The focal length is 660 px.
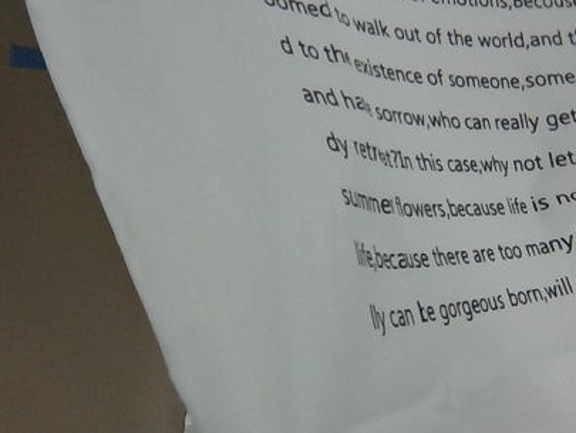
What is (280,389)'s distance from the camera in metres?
0.226

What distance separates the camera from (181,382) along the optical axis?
0.739 feet

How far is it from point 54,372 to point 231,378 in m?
0.122

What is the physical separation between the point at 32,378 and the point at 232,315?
12.6cm

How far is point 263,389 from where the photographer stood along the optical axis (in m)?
0.223

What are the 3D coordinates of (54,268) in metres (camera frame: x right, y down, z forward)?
(-0.105, 0.023, 0.291)

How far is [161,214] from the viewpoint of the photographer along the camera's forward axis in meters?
0.250

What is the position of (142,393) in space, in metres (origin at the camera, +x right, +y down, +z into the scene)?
(-0.071, 0.087, 0.319)

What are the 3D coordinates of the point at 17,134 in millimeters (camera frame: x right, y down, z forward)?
(-114, -35, 272)

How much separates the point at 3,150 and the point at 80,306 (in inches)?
3.10

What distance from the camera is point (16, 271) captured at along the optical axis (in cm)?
28.6

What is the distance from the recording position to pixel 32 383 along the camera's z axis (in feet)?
0.985

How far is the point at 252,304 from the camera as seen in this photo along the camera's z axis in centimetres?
23.5

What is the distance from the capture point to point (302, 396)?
232mm

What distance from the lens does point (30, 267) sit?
287mm
